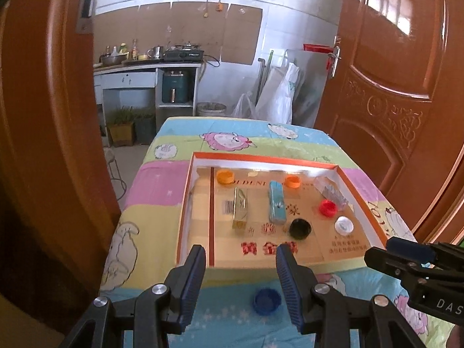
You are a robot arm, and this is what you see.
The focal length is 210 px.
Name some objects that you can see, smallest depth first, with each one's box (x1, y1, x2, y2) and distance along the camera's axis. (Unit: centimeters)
- blue bottle cap: [253, 288, 281, 316], 19.8 cm
- gold small box: [232, 187, 247, 229], 26.3 cm
- black bottle cap: [289, 218, 312, 240], 27.4 cm
- light blue small box: [269, 181, 286, 224], 28.5 cm
- white bottle cap: [334, 216, 354, 236], 28.9 cm
- red bottle cap: [319, 199, 337, 217], 33.2 cm
- orange bottle cap: [216, 170, 234, 185], 34.4 cm
- clear plastic packaging: [313, 176, 348, 211], 36.8 cm
- orange bottle cap: [284, 175, 301, 189], 38.0 cm
- metal bowl: [101, 54, 128, 67], 114.6 cm
- black gas stove: [163, 48, 204, 63], 121.2 cm
- white plastic bag: [229, 93, 256, 119], 128.9 cm
- white plastic bag: [253, 63, 299, 124], 138.8 cm

